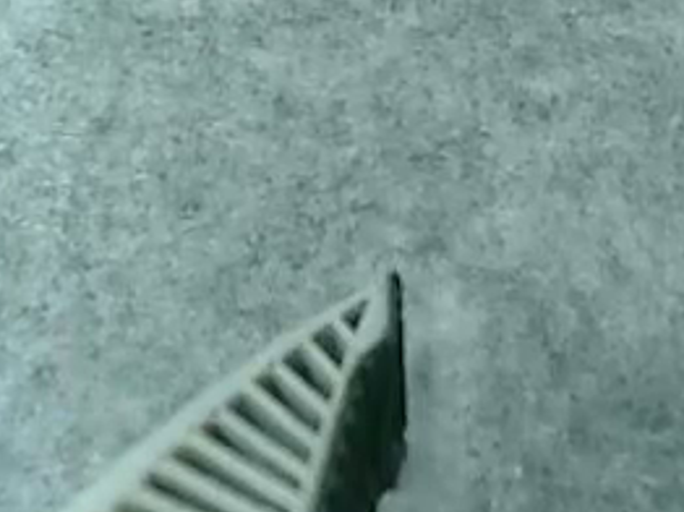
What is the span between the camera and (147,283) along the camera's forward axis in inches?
6.92

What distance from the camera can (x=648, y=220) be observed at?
0.175m

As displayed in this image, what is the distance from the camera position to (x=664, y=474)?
166 millimetres

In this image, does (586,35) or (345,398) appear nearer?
(345,398)

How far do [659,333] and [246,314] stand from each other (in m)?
0.059

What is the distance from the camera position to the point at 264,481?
3.97 inches

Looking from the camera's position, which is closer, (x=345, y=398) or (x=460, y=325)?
(x=345, y=398)

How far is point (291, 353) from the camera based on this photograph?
0.388 feet

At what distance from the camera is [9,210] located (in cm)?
18.0

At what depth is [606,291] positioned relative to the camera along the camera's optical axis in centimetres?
17.3

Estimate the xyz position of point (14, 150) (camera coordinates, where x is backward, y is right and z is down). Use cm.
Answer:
(-18.2, -4.7, -1.6)

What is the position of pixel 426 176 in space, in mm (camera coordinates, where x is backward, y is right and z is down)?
(-179, 13, -12)

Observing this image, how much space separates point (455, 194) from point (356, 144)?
17 millimetres

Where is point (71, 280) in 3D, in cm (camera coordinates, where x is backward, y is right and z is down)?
(-17.6, -3.8, 0.3)

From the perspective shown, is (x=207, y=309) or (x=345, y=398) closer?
(x=345, y=398)

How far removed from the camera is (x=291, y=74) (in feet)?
0.604

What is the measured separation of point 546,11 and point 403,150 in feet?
0.109

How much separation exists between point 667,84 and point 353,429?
0.098 m

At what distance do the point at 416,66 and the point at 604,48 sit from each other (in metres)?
0.030

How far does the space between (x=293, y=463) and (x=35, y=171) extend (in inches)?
3.64

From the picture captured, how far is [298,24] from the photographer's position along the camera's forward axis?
18.7 centimetres
